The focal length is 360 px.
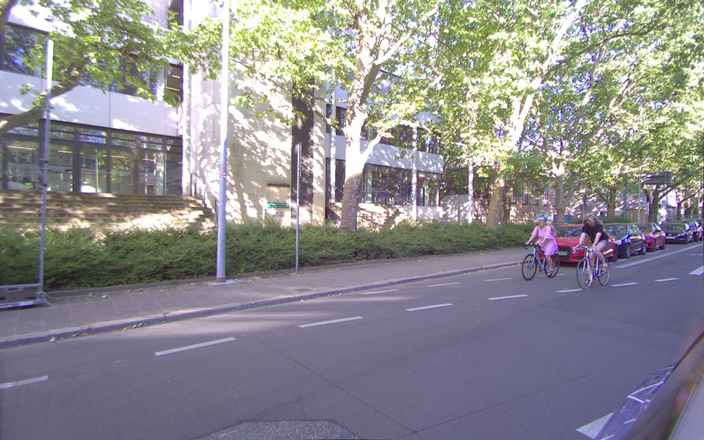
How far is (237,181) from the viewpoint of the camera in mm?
16773

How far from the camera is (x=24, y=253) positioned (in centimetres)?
644

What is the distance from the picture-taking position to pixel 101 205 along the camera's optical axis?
1323 cm

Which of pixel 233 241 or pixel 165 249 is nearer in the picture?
pixel 165 249

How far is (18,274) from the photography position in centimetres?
610

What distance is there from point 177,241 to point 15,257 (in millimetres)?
2899

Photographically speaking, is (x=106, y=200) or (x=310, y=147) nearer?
(x=106, y=200)

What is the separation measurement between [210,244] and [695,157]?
45.2 meters

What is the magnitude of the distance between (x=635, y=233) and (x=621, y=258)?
2.19 metres

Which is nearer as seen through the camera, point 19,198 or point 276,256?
point 276,256

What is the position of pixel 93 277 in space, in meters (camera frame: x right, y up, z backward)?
(-4.72, -1.10, -6.77)

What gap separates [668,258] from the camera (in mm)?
14266

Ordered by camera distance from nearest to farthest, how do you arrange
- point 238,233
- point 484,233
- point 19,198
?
point 238,233, point 19,198, point 484,233

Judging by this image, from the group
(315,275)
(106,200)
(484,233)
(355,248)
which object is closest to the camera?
(315,275)

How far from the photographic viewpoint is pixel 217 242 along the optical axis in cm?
834

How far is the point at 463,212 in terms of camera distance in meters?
43.2

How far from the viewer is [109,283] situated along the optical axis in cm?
694

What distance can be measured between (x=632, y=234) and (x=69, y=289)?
760 inches

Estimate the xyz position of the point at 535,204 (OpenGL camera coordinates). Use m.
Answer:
(27.63, 1.57, -53.50)

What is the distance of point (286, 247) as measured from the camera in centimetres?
965

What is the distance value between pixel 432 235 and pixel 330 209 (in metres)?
8.08

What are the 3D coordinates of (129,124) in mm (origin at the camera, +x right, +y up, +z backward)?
(-10851, 4368, -18156)

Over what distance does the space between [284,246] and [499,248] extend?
10.6m
